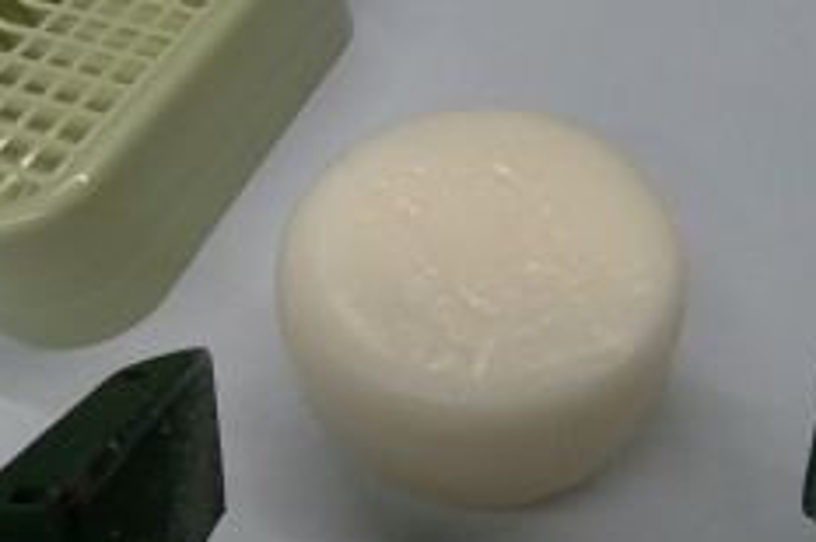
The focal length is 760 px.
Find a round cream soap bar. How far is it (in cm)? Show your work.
Position in the image: (485, 298)
Endpoints: (278, 307), (681, 307)
Size in the image = 681 − 278 = 403 px
Real size ≈ 6.0 cm
Distance from the camera = focal length × real size / size in the image = 760 × 6.0 / 403 = 11.3 cm
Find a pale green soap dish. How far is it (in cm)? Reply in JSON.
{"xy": [50, 113], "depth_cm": 16.6}
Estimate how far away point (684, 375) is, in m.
0.144
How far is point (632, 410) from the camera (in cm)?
11.2
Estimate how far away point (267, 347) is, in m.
0.151
